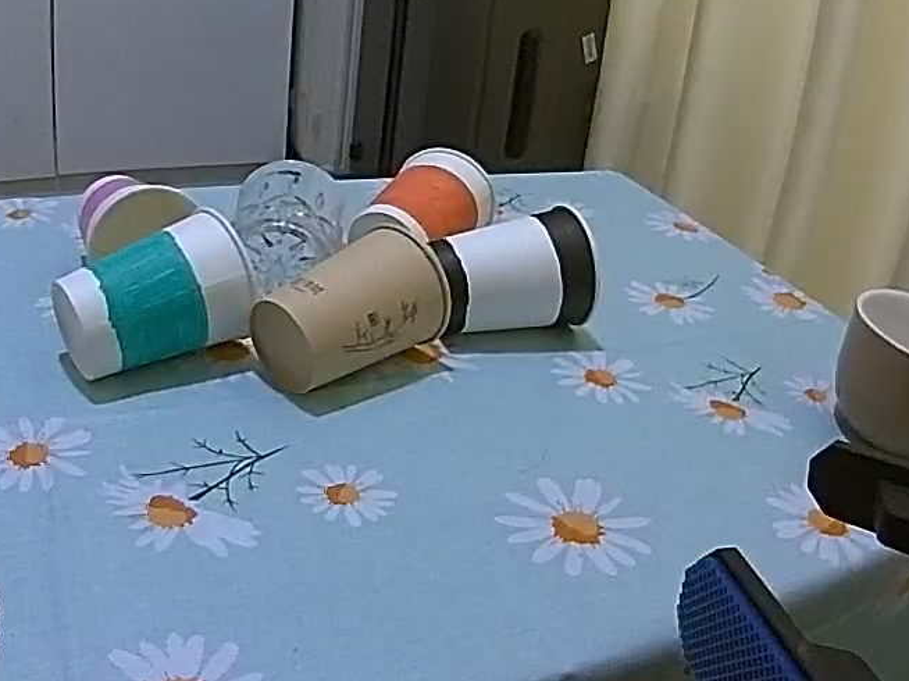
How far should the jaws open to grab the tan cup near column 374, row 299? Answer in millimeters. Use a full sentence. The tan cup near column 374, row 299 has a width of 56 millimeters.
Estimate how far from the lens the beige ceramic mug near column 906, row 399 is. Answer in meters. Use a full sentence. The range from the camera to the beige ceramic mug near column 906, row 399 is 0.382 meters.
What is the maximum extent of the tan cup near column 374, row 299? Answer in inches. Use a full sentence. From one end to the other, the tan cup near column 374, row 299 is roughly 4.0 inches.
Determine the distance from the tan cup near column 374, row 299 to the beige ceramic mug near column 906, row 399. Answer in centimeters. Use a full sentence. A straight line from the tan cup near column 374, row 299 to the beige ceramic mug near column 906, row 399 would be 29.0 centimeters long.
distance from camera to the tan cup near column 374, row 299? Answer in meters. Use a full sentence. The tan cup near column 374, row 299 sits 0.426 meters from the camera.
